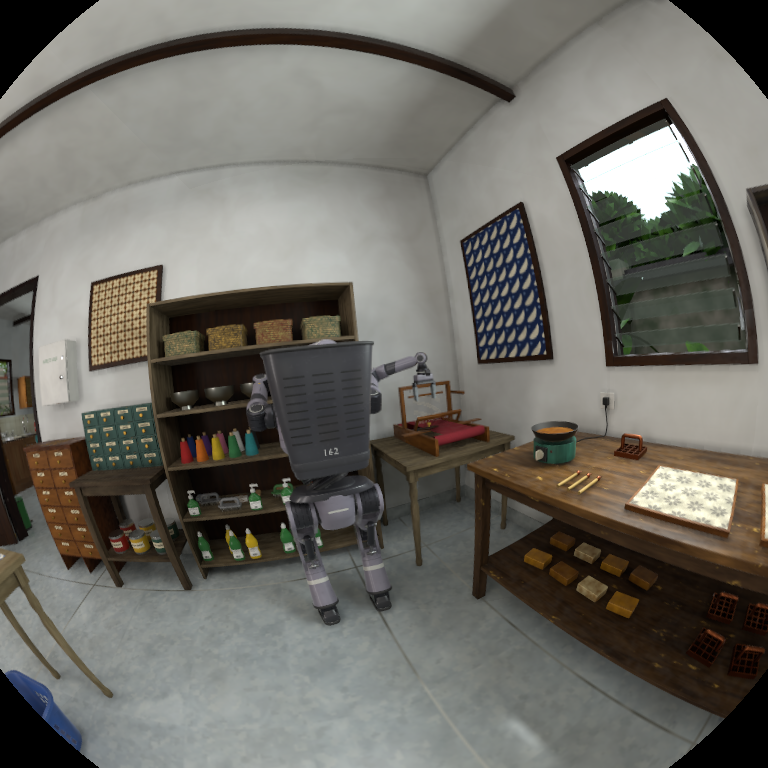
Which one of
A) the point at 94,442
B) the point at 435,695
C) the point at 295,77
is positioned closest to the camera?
the point at 435,695

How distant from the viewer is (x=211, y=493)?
62.01 inches

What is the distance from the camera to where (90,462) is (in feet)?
4.075

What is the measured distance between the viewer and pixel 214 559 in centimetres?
144.8

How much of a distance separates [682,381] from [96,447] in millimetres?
3271

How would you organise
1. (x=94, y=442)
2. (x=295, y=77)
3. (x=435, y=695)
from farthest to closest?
(x=94, y=442) > (x=295, y=77) > (x=435, y=695)

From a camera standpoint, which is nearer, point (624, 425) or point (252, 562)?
point (624, 425)

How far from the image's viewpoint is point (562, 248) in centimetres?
124.8

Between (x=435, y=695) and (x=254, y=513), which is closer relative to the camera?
(x=435, y=695)

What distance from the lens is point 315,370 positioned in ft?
2.877

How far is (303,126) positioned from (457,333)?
209.2cm

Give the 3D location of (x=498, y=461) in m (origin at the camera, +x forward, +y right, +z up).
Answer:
(1.142, 0.492, -0.333)

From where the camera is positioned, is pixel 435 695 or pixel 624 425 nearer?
pixel 435 695

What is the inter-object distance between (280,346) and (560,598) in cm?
190.4

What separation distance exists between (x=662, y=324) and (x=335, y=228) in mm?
3244

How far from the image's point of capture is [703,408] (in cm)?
64.8

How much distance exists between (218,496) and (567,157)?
9.652ft

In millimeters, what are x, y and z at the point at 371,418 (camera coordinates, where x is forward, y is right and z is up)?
(2144, -94, -258)

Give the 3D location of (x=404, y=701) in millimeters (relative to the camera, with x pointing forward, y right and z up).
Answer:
(613, 78, -1214)

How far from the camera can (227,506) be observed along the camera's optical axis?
4.893 feet

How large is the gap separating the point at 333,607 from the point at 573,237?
2.273 meters

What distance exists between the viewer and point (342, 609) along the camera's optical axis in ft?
3.964

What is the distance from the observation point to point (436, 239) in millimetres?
2327
